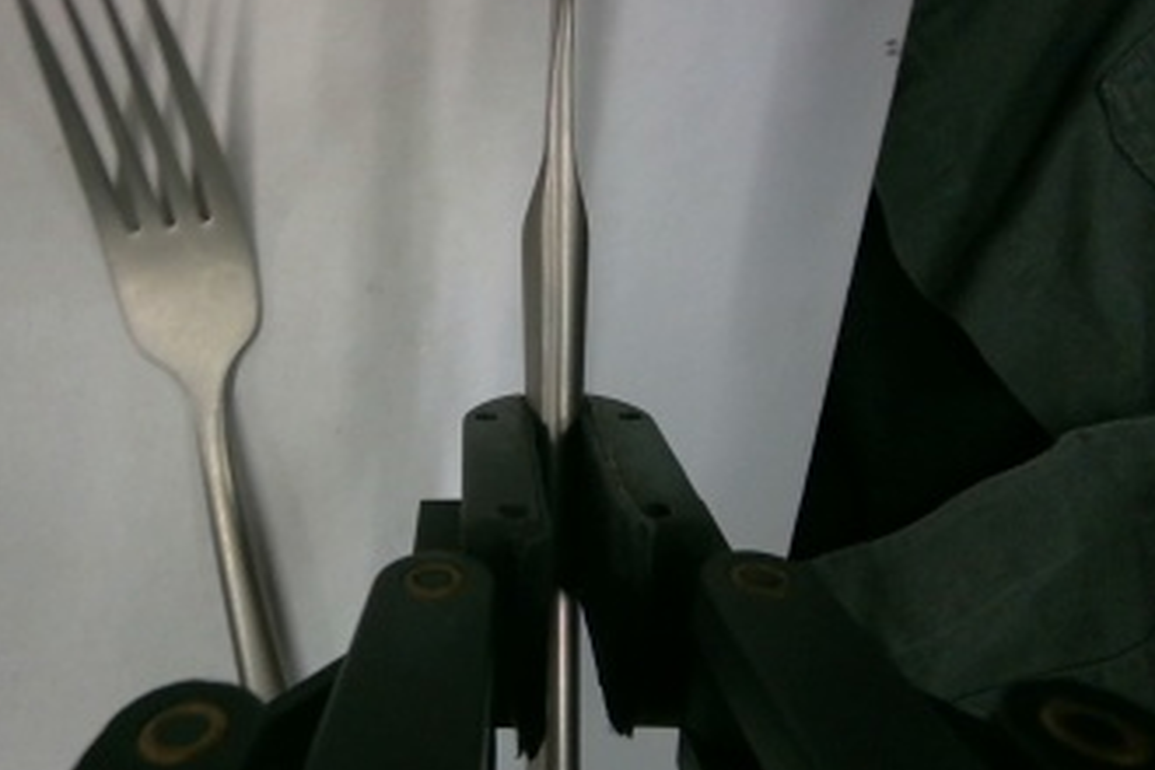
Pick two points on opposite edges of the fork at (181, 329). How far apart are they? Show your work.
Physical size ≈ 2.2 cm
Edges: (138, 344), (258, 304)
Size in the image = √((258 - 138)² + (344 - 304)²) = 126 px
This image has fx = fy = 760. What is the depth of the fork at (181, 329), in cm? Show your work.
Depth = focal length × physical size / size in the image = 760 × 2.2 / 126 = 13.3 cm
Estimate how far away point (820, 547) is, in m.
0.204
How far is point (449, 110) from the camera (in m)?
0.134
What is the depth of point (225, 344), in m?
0.132
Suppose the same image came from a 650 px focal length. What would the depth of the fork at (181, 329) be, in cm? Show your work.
Depth = focal length × physical size / size in the image = 650 × 2.2 / 126 = 11.3 cm
